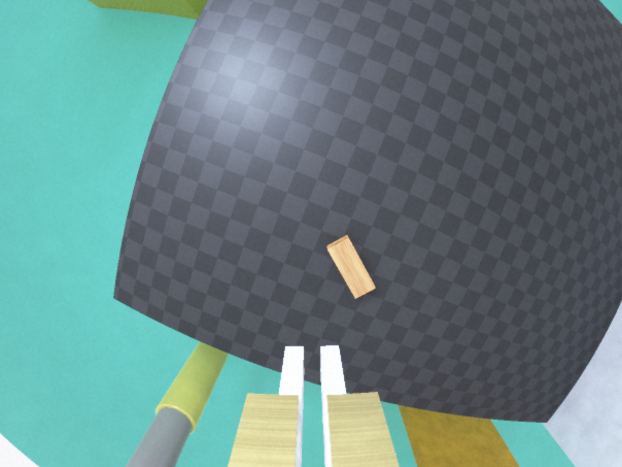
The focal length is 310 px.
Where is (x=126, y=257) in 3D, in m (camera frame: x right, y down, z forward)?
(-0.309, 0.040, 0.446)

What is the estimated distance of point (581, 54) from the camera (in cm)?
35.1

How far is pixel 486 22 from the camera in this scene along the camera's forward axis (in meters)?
0.356

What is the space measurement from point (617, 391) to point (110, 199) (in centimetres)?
200.5

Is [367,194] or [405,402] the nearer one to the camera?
[367,194]

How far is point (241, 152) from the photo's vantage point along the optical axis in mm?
410

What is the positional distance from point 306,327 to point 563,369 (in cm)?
61.4

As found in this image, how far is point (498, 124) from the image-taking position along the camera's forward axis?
39.2 centimetres

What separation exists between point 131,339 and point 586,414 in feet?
6.503

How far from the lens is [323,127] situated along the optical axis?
402mm

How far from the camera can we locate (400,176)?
16.26 inches

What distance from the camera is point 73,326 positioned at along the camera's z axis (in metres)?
1.472

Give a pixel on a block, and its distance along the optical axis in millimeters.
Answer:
(350, 266), 415 millimeters

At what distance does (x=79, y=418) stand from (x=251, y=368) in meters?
1.782

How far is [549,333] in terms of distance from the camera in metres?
0.464

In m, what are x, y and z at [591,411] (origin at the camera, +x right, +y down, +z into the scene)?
(0.654, 0.419, 0.408)

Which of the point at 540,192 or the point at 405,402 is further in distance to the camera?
the point at 405,402
